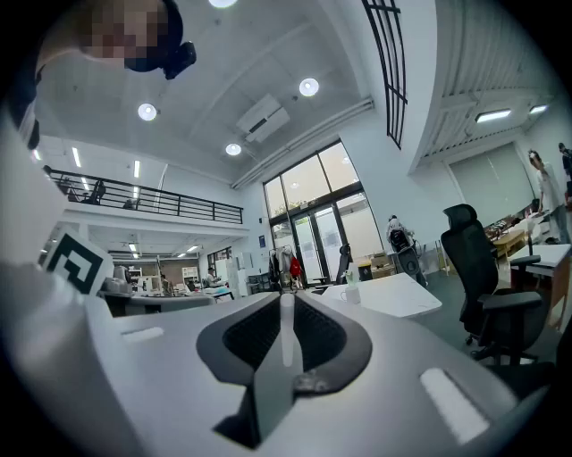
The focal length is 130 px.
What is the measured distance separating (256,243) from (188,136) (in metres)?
4.713

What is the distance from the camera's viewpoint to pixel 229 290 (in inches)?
84.57

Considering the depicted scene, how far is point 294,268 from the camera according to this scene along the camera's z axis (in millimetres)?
3818

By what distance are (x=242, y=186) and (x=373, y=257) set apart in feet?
18.227

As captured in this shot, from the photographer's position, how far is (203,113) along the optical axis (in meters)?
3.062

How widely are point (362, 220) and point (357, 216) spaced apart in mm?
188

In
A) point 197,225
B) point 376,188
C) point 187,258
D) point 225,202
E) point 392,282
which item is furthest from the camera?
point 187,258

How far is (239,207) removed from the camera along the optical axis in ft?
17.904

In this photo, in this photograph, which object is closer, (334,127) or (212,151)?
(334,127)

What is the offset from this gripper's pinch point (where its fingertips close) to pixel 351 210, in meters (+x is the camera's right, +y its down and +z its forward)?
(1.787, -0.515, 3.395)

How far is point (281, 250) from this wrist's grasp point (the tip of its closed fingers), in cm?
414.5

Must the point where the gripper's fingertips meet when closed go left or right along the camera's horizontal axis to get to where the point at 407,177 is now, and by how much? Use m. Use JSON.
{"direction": "right", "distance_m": 2.818}

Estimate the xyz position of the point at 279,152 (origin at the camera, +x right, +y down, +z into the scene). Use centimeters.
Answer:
(-26.4, -253.0, 421.6)

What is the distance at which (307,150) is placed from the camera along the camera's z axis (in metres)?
4.087

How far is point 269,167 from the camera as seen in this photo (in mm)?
4839

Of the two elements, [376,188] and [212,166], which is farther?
[212,166]

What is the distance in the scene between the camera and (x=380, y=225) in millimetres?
2829

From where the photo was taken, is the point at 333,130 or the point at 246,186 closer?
the point at 333,130

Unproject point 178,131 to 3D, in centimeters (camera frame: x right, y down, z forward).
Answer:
(-373.1, -327.5, 329.2)

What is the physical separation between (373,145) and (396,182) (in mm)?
1203

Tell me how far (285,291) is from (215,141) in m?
5.799

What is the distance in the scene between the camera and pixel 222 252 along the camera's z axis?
6392 mm

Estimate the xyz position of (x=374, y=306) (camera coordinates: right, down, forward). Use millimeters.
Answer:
(447, 411, 565)

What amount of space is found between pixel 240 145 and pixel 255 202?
2.197 meters

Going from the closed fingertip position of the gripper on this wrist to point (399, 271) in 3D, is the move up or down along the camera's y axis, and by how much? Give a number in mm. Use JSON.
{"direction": "down", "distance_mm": 810}

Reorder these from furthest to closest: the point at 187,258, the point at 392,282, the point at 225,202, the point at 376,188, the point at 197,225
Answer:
the point at 187,258, the point at 225,202, the point at 197,225, the point at 376,188, the point at 392,282

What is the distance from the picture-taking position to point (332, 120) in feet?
10.732
